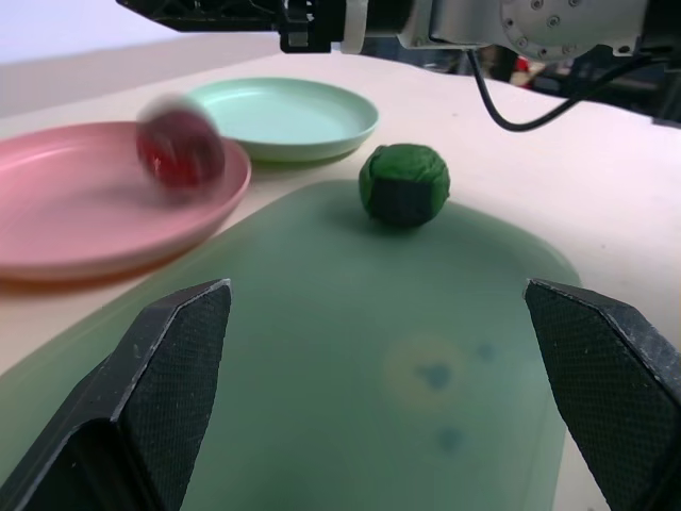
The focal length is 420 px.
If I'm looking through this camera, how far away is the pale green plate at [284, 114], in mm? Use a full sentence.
The camera is separated from the pale green plate at [284, 114] by 448 mm.
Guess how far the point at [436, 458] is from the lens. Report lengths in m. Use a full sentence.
The point at [436, 458] is at a depth of 0.161 m.
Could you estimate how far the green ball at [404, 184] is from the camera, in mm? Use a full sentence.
The z-distance from the camera to the green ball at [404, 184] is 256 mm.
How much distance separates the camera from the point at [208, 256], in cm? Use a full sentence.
Relative to the camera, the point at [208, 256] sits at a depth of 25.0 cm.
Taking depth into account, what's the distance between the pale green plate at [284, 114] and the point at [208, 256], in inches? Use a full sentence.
The real-world distance between the pale green plate at [284, 114] and the point at [208, 256] is approximately 9.9 in.
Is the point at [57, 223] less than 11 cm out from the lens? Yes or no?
no
